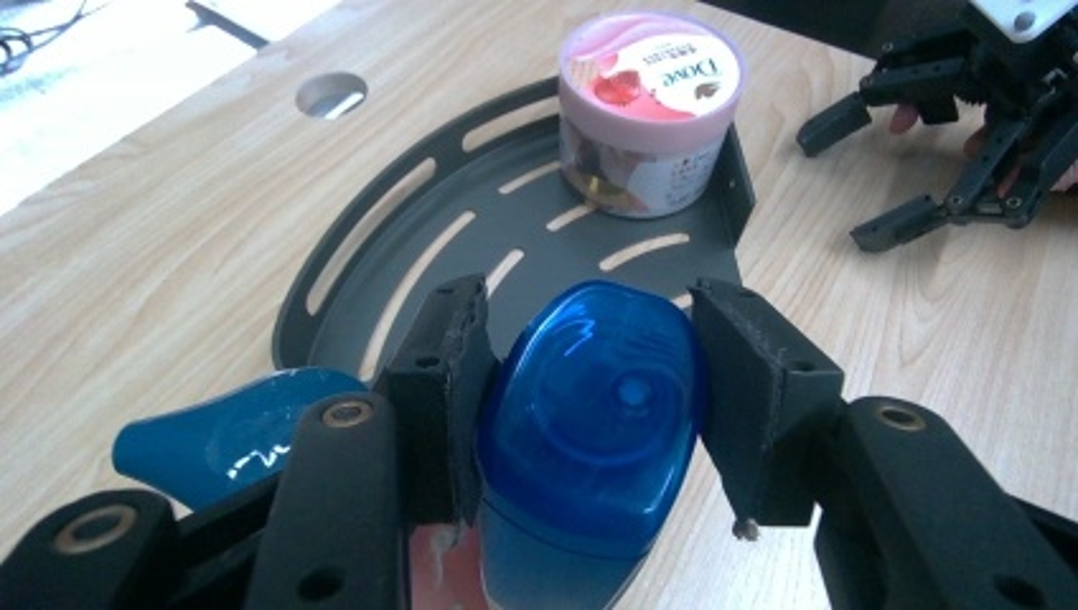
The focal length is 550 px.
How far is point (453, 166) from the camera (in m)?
0.329
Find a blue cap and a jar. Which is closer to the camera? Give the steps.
Blue cap: pixel (616, 443), depth ≈ 8.6 cm
Jar: pixel (652, 69), depth ≈ 28.0 cm
Compare the depths: 8.6 < 28.0
Closer: blue cap
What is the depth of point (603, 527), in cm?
8.3
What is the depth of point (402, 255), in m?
0.307
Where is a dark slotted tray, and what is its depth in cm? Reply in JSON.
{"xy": [469, 209], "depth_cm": 32.4}
